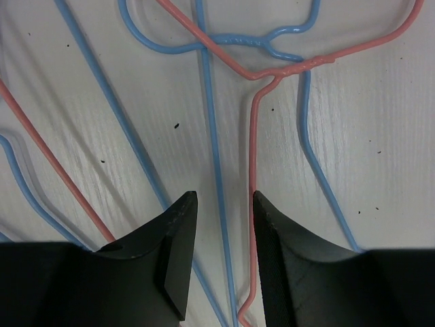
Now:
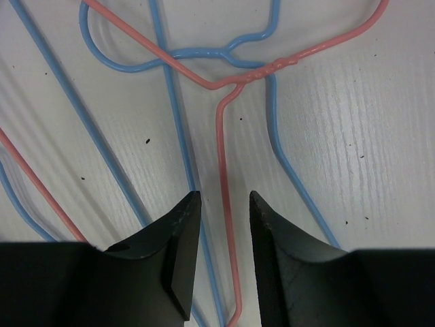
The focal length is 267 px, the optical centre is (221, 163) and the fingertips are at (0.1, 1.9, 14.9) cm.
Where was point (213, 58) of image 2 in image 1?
[251, 47]
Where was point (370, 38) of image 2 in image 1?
[400, 43]
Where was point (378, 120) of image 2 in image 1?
[398, 119]
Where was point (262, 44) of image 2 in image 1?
[301, 38]
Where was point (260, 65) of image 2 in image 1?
[298, 59]
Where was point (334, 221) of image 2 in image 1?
[348, 210]
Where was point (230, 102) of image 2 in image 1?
[267, 93]
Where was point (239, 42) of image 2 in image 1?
[279, 33]
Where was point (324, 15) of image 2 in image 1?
[362, 17]
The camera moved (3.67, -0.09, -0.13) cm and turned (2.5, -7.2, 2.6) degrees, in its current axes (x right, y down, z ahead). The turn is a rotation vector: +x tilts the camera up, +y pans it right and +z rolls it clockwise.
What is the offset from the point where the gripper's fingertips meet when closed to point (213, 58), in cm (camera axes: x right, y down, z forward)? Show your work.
In image 1: (251, 47)
Lens distortion: small
Without the rotation = (251, 47) rotated by (-2.5, 7.2, -2.6) degrees = (280, 56)
Shift in x = 280 - 213 = 67 px
Pixels from centre = 280 - 221 = 59 px
Depth = (focal length * move right - pixels from centre * move ahead) / shift = (267 * 3.67 - 59 * (-0.13)) / 67 = (979.89 - (-7.67)) / 67 = 987.56 / 67 = 14.7 cm
Right of the camera = (x - centre x) * depth / focal length = (213 - 221) * 14.7 / 267 = -0.4 cm
Down from the camera = (y - centre y) * depth / focal length = (58 - 163) * 14.7 / 267 = -5.8 cm
From the fingertips = (right, down, depth) - fingertips = (-0.4, -5.8, 14.7) - (0.1, 1.9, 14.9) = (-0.5, -7.7, -0.2) cm
Between the fingers? no
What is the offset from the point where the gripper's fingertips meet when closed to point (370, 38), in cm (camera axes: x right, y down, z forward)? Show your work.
In image 1: (400, 43)
Lens distortion: small
Without the rotation = (400, 43) rotated by (-2.5, 7.2, -2.6) degrees = (443, 36)
Shift in x = 443 - 370 = 73 px
Pixels from centre = 443 - 221 = 222 px
Depth = (focal length * move right - pixels from centre * move ahead) / shift = (267 * 3.67 - 222 * (-0.13)) / 73 = (979.89 - (-28.86)) / 73 = 1008.75 / 73 = 13.8 cm
Right of the camera: about 7.9 cm
Down from the camera: about -6.6 cm
From the fingertips = (right, down, depth) - fingertips = (7.9, -6.6, 13.8) - (0.1, 1.9, 14.9) = (7.8, -8.5, -1.1) cm
Between the fingers? no
